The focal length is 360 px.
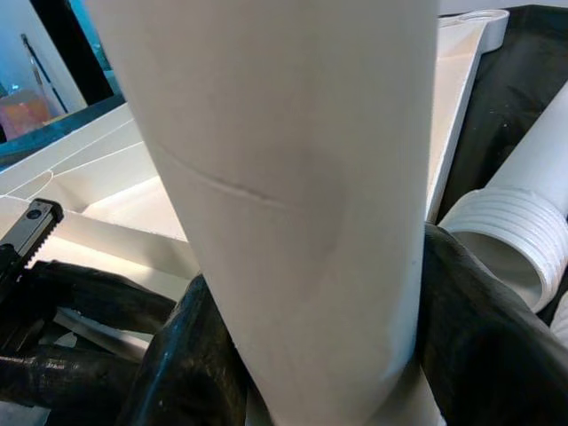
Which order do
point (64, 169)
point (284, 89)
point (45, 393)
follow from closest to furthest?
point (284, 89), point (45, 393), point (64, 169)

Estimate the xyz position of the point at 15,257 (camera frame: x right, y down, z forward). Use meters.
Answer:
(-0.104, 0.019, 0.139)

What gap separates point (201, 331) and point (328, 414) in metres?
0.029

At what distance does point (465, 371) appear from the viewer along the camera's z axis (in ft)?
0.185

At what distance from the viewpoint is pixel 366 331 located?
0.056 meters

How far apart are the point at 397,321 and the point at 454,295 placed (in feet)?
0.034

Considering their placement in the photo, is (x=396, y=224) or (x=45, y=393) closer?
(x=396, y=224)

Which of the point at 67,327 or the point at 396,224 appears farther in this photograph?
the point at 67,327

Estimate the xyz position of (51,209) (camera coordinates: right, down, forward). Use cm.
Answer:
(-9.9, 0.0, 15.3)

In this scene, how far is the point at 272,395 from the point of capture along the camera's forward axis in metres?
0.065

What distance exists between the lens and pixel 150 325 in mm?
152

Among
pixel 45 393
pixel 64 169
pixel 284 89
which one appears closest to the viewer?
pixel 284 89

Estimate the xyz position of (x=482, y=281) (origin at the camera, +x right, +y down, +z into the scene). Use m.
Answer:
(0.033, 0.012, 0.059)

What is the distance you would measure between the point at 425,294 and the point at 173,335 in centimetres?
4.3

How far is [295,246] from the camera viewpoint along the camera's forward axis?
5.0 cm

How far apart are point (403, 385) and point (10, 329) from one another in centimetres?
15.2

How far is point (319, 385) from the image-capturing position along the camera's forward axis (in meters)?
0.060

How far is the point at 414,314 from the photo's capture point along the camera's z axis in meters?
0.063

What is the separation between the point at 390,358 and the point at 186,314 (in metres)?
0.035

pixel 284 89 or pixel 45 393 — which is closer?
pixel 284 89

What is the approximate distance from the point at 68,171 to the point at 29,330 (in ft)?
0.513

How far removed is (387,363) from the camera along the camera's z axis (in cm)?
6.1

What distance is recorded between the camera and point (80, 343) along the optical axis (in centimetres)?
16.6
